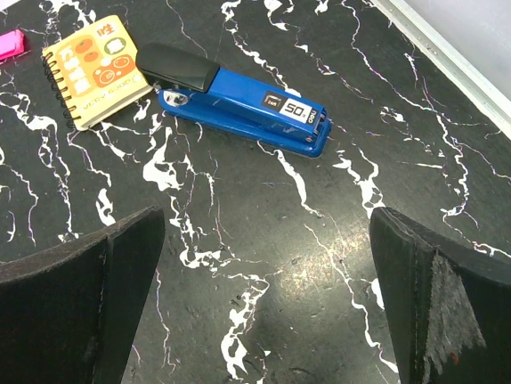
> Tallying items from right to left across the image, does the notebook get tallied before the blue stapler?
no
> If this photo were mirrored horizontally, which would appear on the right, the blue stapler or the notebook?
the notebook
